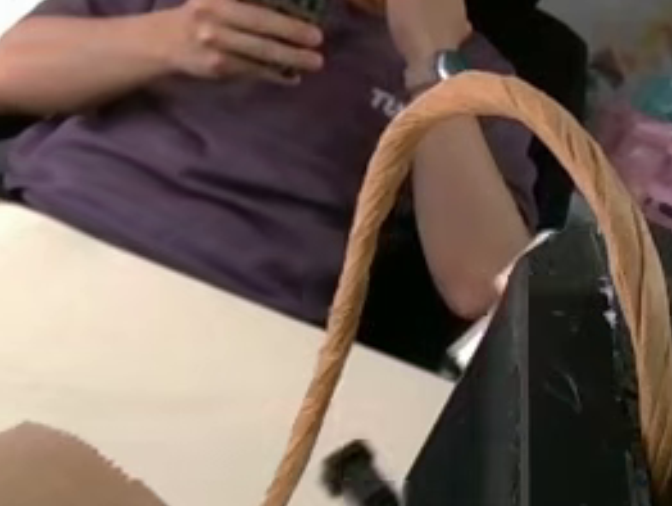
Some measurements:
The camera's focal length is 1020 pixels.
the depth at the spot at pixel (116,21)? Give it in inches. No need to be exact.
approx. 37 in

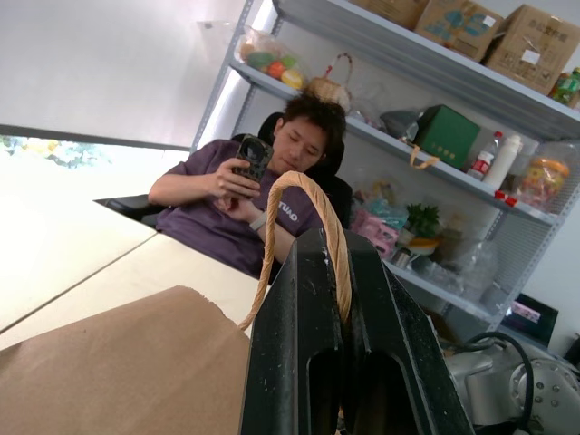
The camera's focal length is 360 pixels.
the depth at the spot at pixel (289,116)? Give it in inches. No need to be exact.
approx. 40 in

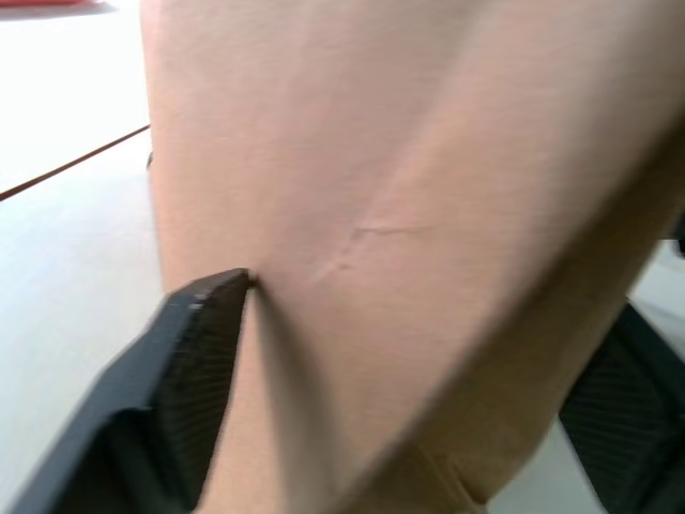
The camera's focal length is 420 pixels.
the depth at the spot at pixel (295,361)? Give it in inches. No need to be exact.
approx. 3 in

